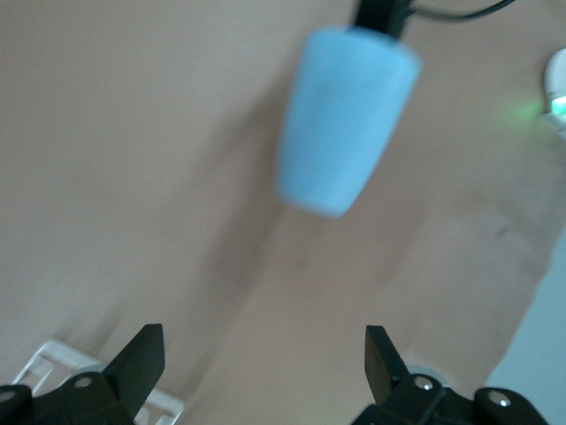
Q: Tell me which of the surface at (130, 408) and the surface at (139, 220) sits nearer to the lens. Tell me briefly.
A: The surface at (130, 408), by the look of it.
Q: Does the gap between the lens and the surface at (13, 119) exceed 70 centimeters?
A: nope
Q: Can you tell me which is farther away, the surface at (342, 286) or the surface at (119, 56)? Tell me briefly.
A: The surface at (342, 286).
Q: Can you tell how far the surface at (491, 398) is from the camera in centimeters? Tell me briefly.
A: Roughly 9.6 centimeters.
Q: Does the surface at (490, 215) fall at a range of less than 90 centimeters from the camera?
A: yep
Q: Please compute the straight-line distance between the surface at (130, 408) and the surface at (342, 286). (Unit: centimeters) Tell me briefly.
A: About 52.7 centimeters, straight-line.
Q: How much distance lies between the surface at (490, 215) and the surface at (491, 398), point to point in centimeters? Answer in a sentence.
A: It's about 72.8 centimeters.
